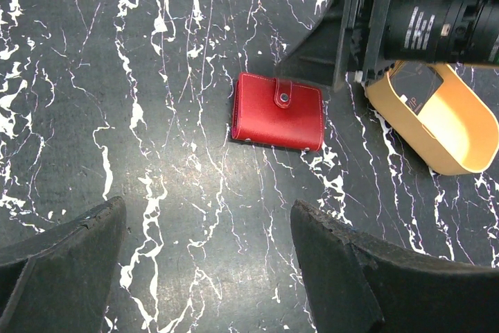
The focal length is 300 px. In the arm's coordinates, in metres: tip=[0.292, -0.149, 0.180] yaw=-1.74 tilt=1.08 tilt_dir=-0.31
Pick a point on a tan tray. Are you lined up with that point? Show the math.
Tan tray: pixel (451, 133)
Spot straight below the gripper: (166, 215)
Gap right in the picture: about 0.394 m
Gap up in the picture: about 0.118 m
Picture right, in the arm's axes = (cos(yaw), sin(yaw)) = (cos(-1.74), sin(-1.74)) = (-0.168, -0.986)
Picture up, in the arm's axes = (-sin(yaw), cos(yaw)) = (0.986, -0.168)
Move = gap right * picture right + gap up * picture up = 0.394 * (-0.168, -0.986) + 0.118 * (0.986, -0.168) = (0.050, -0.408) m
Target = tip + move = (0.292, -0.149) + (0.050, -0.408) = (0.342, -0.557) m
Distance to move = sqrt(0.050^2 + (-0.408)^2) = 0.411 m
Lined up (within 0.02 m)? 0.411 >= 0.02, so no
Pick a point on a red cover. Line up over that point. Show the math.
Red cover: pixel (277, 114)
Spot straight below the gripper: (166, 215)
Gap right in the picture: about 0.116 m
Gap up in the picture: about 0.111 m
Picture right, in the arm's axes = (cos(yaw), sin(yaw)) = (cos(-1.74), sin(-1.74)) = (-0.168, -0.986)
Picture up, in the arm's axes = (-sin(yaw), cos(yaw)) = (0.986, -0.168)
Move = gap right * picture right + gap up * picture up = 0.116 * (-0.168, -0.986) + 0.111 * (0.986, -0.168) = (0.090, -0.133) m
Target = tip + move = (0.292, -0.149) + (0.090, -0.133) = (0.382, -0.282) m
Distance to move = sqrt(0.090^2 + (-0.133)^2) = 0.161 m
Lined up before moving (within 0.02 m)? 0.161 >= 0.02, so no
